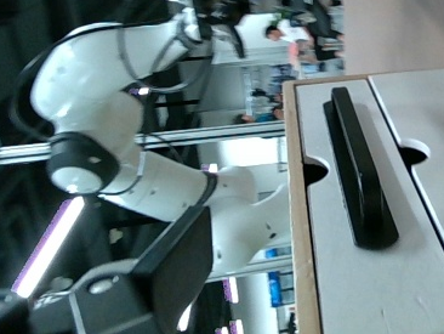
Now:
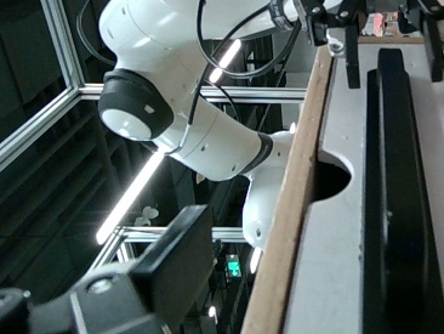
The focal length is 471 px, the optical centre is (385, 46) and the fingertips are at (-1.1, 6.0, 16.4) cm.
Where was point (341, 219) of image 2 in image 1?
[328, 190]
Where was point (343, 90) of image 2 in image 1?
[309, 118]
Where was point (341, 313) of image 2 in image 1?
[340, 232]
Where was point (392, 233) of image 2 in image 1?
[364, 182]
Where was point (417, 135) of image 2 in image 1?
[363, 139]
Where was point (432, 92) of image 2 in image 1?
[368, 112]
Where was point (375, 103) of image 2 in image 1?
[335, 122]
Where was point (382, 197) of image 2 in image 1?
[355, 168]
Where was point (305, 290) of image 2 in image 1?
[318, 225]
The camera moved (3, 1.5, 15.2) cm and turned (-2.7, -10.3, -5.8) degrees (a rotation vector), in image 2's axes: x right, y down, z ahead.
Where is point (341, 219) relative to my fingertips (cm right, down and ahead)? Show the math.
Same point in image 1: (328, 190)
Lens distortion: small
Corrected for the turn = (328, 190) rotated by (2.7, 10.3, 5.8) degrees = (400, 163)
Parallax in x = 400 - 341 = 59 px
Pixels from centre = 400 - 385 = 15 px
Depth = (focal length × move right - pixels from centre × move ahead) / parallax = (471 × 3 - 15 × 15.2) / 59 = (1413 - 228) / 59 = 1185 / 59 = 20.1 cm
Right of the camera = (x - centre x) × depth / focal length = (341 - 385) × 20.1 / 471 = -1.9 cm
Down from the camera = (y - centre y) × depth / focal length = (219 - 46) × 20.1 / 471 = 7.4 cm
From the fingertips = (right, down, depth) - fingertips = (-1.9, 7.4, 20.1) - (-1.1, 6.0, 16.4) = (-0.8, 1.4, 3.7) cm
If I closed now, would that point be between the fingertips? no
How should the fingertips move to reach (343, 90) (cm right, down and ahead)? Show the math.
Same point in image 1: (309, 118)
Lens distortion: small
Corrected for the turn = (309, 118) rotated by (2.7, 10.3, 5.8) degrees = (389, 91)
Parallax in x = 389 - 343 = 46 px
Pixels from centre = 389 - 385 = 4 px
Depth = (focal length × move right - pixels from centre × move ahead) / parallax = (471 × 3 - 4 × 15.2) / 46 = (1413 - 60.8) / 46 = 1352.2 / 46 = 29.4 cm
Right of the camera = (x - centre x) × depth / focal length = (343 - 385) × 29.4 / 471 = -2.6 cm
Down from the camera = (y - centre y) × depth / focal length = (90 - 46) × 29.4 / 471 = 2.7 cm
From the fingertips = (right, down, depth) - fingertips = (-2.6, 2.7, 29.4) - (-1.1, 6.0, 16.4) = (-1.5, -3.3, 13.0) cm
If I closed now, would that point be between the fingertips? no
